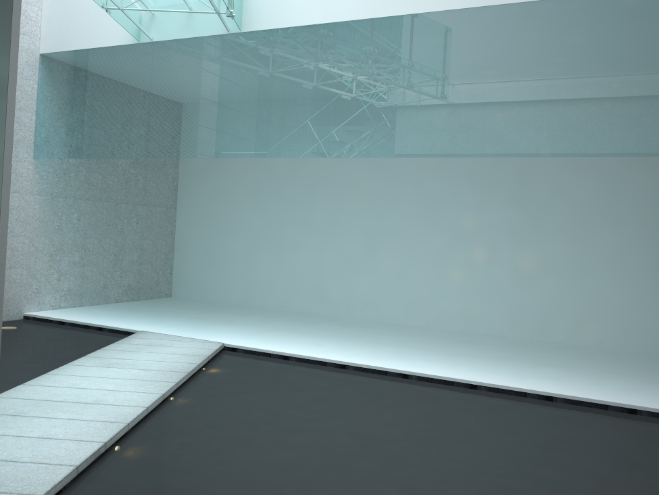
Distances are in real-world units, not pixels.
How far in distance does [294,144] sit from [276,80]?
0.57 meters

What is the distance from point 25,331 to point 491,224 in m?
4.71

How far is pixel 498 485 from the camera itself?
2576 mm

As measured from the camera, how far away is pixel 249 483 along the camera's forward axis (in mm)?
2455

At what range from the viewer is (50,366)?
4.22 m

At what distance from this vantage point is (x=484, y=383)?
4201mm

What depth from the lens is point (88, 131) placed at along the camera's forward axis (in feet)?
18.9

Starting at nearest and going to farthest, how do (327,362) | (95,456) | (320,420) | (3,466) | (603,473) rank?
(3,466), (95,456), (603,473), (320,420), (327,362)

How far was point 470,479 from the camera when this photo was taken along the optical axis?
2626 mm

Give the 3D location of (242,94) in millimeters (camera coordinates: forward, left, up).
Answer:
(5045, 740, 1299)

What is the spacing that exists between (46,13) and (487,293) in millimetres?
5419

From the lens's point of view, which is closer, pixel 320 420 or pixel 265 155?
pixel 320 420

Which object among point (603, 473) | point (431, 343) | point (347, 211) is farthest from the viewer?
point (347, 211)

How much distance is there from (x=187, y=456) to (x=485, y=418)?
69.7 inches

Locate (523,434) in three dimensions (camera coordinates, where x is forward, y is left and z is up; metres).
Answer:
(3.29, -1.05, -1.01)

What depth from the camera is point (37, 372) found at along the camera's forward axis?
158 inches

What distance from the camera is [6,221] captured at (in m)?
1.77

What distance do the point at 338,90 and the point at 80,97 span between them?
9.10 feet

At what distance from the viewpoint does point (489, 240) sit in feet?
21.1

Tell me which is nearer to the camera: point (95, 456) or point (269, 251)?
point (95, 456)

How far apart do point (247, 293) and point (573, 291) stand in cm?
388

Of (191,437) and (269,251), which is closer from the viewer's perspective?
(191,437)

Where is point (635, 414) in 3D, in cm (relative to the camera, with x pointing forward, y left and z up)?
(381, -193, -105)
